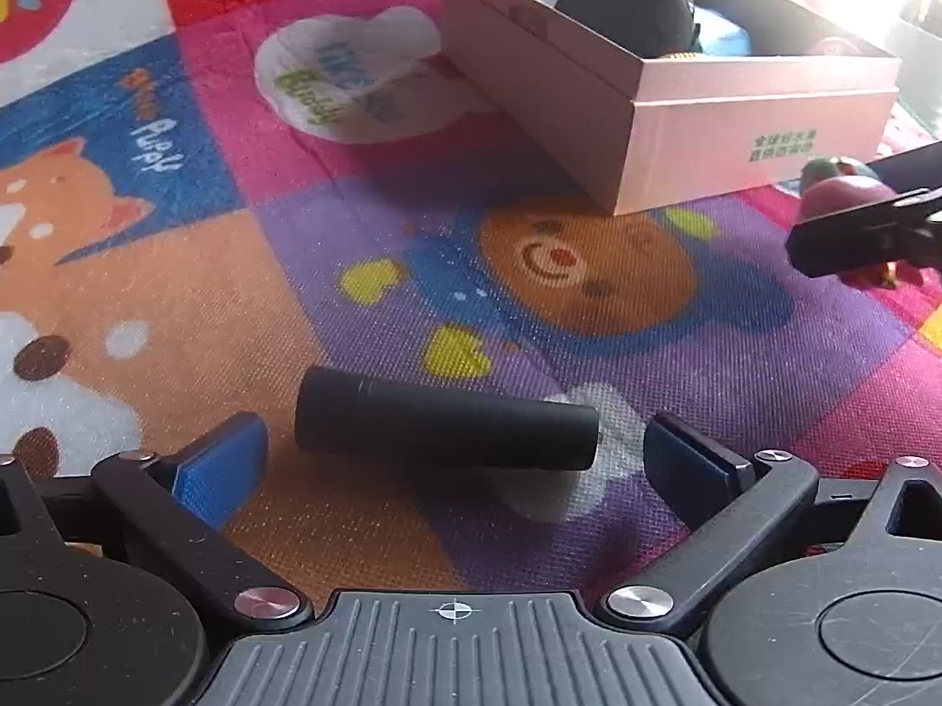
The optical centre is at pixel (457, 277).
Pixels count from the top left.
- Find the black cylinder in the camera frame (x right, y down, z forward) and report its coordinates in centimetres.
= (-2.6, 3.5, 14.7)
